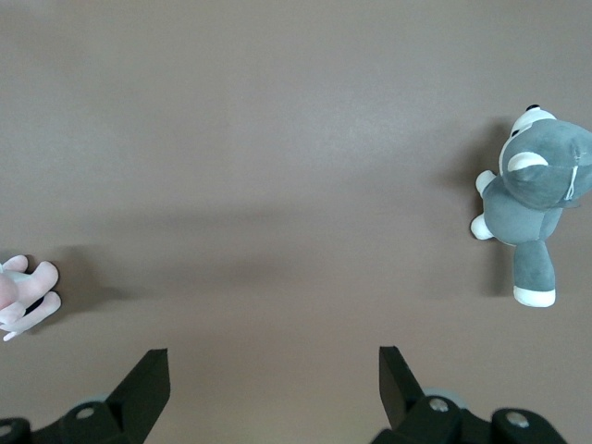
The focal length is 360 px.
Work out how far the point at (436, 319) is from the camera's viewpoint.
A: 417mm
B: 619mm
B: 619mm
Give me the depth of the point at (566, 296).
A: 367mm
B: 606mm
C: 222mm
B: 606mm
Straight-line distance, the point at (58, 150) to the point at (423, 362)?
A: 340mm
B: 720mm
B: 720mm
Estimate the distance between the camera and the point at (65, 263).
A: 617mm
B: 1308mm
A: 617mm
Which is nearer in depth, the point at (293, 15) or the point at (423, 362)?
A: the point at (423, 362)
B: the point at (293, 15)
B: the point at (293, 15)
